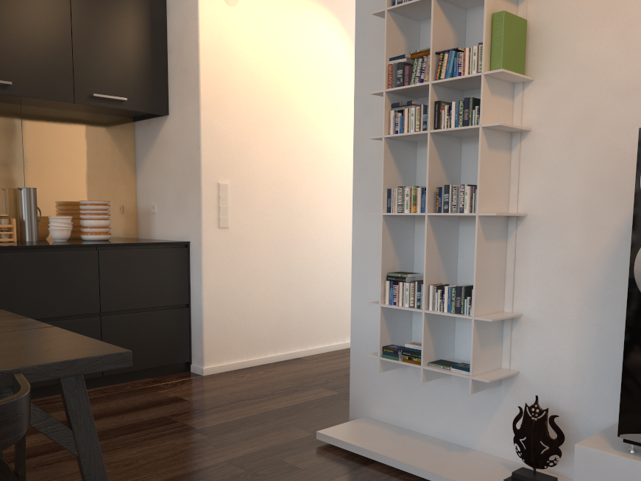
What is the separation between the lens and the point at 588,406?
2410 mm

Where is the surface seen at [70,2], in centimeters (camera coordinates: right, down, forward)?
(-149, -141, 403)

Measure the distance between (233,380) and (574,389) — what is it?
2322 mm

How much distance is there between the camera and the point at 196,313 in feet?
14.2

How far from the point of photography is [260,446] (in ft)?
9.68

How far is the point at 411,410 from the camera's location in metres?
3.02

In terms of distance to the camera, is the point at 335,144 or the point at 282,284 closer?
the point at 282,284

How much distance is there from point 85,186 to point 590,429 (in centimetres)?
360

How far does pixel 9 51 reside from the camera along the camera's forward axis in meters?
3.78

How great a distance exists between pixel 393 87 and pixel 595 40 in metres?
0.79

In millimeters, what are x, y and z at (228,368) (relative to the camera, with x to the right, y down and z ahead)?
(-633, 880, 4412)

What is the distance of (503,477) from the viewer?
8.08ft

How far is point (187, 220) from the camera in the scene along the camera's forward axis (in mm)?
4370

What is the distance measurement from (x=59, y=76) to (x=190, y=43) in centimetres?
83

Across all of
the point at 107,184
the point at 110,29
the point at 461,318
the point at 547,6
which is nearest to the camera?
the point at 547,6

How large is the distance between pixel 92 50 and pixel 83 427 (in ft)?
9.72

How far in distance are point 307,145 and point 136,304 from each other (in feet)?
5.65

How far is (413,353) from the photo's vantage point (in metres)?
2.73

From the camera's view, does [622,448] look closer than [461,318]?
Yes

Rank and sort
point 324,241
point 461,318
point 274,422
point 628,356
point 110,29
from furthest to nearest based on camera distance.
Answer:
point 324,241 → point 110,29 → point 274,422 → point 461,318 → point 628,356

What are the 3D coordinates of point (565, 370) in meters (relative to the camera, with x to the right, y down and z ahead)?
(0.94, 0.50, 2.48)

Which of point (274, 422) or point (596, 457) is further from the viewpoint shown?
point (274, 422)

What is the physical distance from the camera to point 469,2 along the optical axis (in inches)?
107
